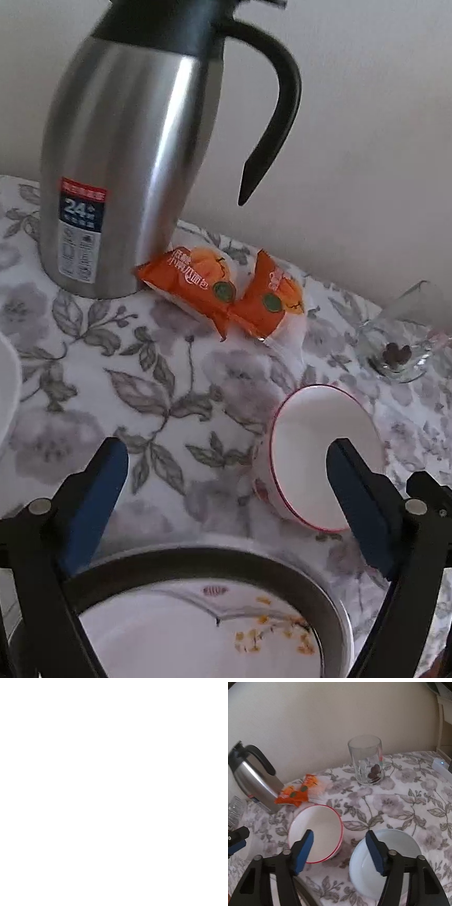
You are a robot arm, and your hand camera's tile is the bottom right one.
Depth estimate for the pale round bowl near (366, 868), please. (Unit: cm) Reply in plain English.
The camera sees the pale round bowl near (366, 868) at a depth of 15.2 cm.
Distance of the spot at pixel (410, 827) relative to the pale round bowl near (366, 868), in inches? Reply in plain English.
The distance of the pale round bowl near (366, 868) from the spot at pixel (410, 827) is about 4.9 in.
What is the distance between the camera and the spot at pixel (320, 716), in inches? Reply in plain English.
The depth of the spot at pixel (320, 716) is 10.9 in.
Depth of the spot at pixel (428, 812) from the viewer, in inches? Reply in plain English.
The spot at pixel (428, 812) has a depth from the camera of 7.2 in.
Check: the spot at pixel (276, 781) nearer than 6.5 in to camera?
nope
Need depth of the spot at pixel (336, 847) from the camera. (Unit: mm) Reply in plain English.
The distance from the camera to the spot at pixel (336, 847) is 149 mm.
